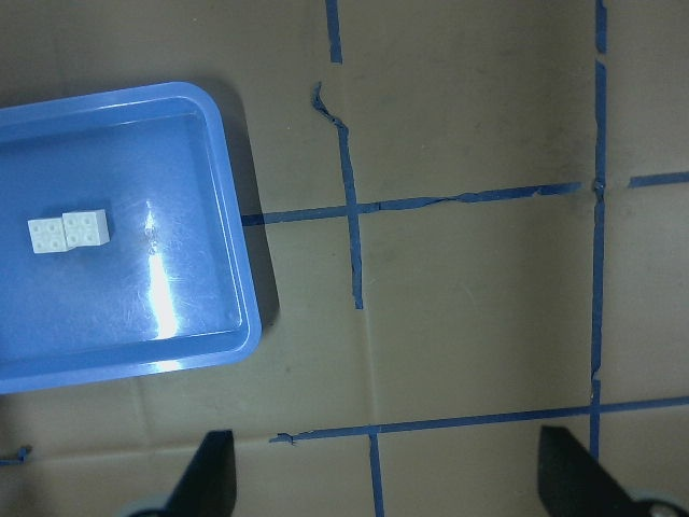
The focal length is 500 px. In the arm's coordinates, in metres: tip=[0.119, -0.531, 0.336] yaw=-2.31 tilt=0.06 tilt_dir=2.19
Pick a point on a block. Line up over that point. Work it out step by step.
Block: at (46, 232)
Going straight down, the gripper lands at: (363, 260)
Error right in the picture ≈ -0.298 m
Error up in the picture ≈ 0.038 m
Picture right, in the arm's axes = (cos(yaw), sin(yaw)) = (cos(-2.31), sin(-2.31)) = (-0.674, -0.739)
Picture up, in the arm's axes = (-sin(yaw), cos(yaw)) = (0.739, -0.674)
Move = error right * picture right + error up * picture up = -0.298 * (-0.674, -0.739) + 0.038 * (0.739, -0.674) = (0.229, 0.195) m
Goal = tip + move = (0.119, -0.531) + (0.229, 0.195) = (0.348, -0.336) m
Length of the move = sqrt(0.229^2 + 0.195^2) = 0.301 m
Already lined up (within 0.02 m)? 0.301 >= 0.02, so no
